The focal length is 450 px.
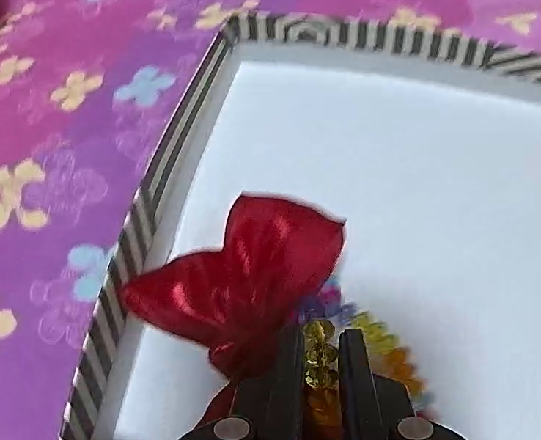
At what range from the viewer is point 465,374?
15.5cm

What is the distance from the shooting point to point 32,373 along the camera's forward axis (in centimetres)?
17.0

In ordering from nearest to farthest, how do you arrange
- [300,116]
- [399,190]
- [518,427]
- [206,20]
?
1. [518,427]
2. [399,190]
3. [300,116]
4. [206,20]

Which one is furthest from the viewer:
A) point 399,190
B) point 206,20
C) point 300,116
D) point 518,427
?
point 206,20

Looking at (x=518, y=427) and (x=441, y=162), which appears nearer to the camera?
(x=518, y=427)

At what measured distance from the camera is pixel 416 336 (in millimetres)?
166

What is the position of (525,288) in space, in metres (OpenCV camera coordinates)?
(0.110, 0.029, 0.171)

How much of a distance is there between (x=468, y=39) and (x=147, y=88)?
19.0 cm

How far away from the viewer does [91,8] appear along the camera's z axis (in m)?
0.331

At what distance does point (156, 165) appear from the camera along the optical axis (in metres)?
0.178

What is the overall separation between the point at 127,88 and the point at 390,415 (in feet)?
0.818

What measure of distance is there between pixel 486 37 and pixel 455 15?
4.7 cm

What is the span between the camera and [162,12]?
0.317 m

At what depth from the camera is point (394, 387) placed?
92 millimetres

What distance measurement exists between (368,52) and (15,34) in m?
0.303

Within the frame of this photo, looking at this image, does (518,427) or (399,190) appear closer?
(518,427)

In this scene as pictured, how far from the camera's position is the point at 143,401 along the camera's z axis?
0.159 meters

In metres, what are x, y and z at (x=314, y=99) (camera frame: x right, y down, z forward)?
(0.023, -0.066, 0.240)

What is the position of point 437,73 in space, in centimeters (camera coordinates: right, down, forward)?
(9.3, -8.4, 23.6)

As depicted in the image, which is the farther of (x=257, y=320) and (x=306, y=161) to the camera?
(x=306, y=161)

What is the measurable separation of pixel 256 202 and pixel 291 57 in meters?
0.120

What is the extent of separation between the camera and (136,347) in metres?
0.168

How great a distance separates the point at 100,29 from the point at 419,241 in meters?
0.282
